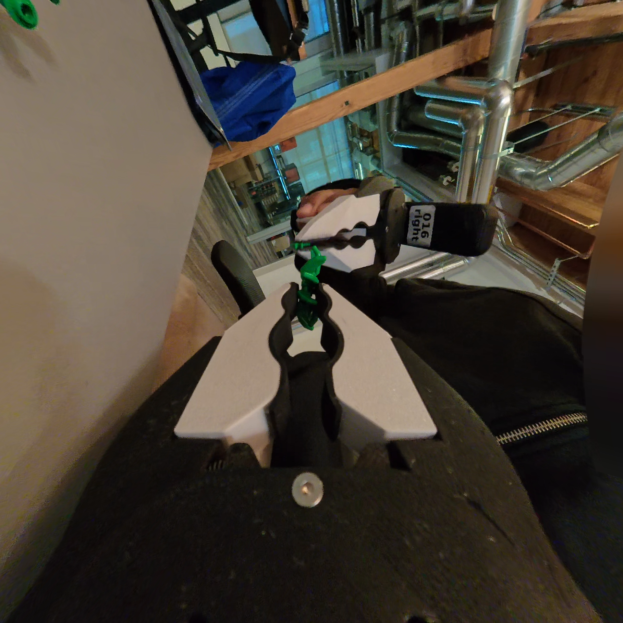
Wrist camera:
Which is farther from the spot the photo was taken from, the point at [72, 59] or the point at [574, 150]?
The point at [574, 150].
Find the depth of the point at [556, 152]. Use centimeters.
257.5 cm.
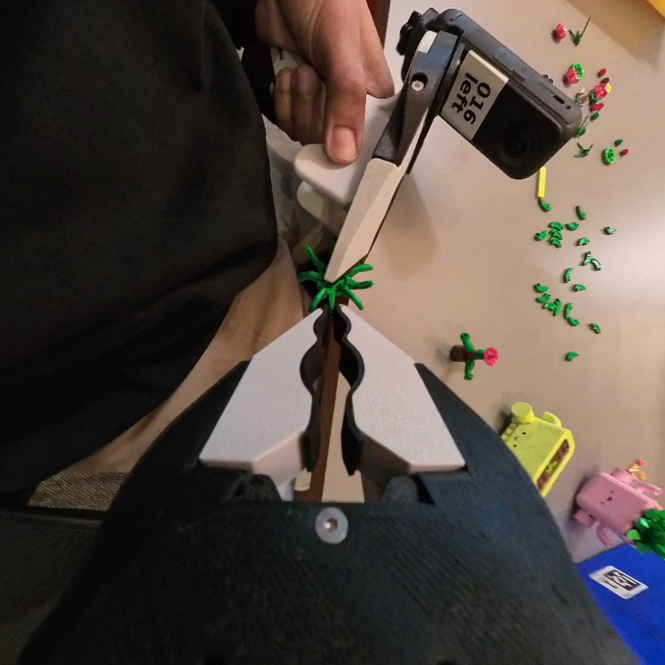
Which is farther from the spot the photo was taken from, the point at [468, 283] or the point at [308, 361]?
The point at [468, 283].
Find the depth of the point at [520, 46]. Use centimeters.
28.5 cm.
